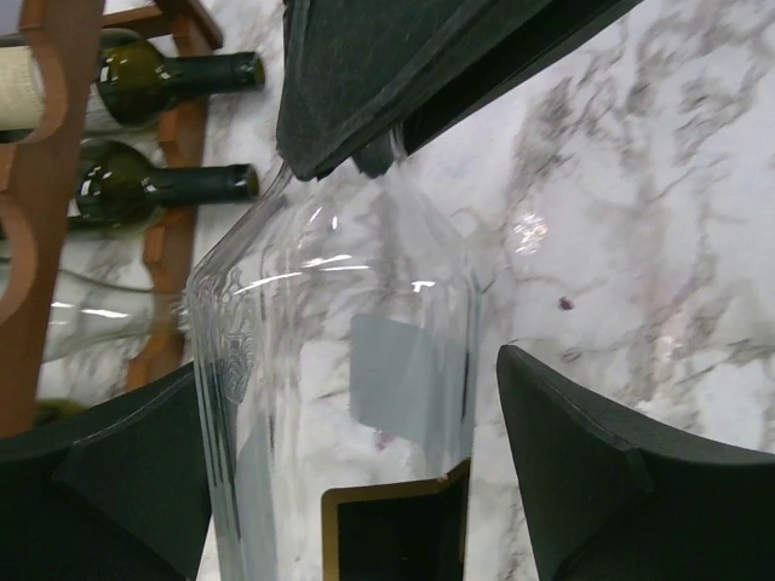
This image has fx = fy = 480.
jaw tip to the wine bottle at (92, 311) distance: 26 cm.
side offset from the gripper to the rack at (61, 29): 18 cm left.
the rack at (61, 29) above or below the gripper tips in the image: Above.
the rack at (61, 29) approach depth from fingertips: 20 cm.
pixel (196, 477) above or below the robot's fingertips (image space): Below.
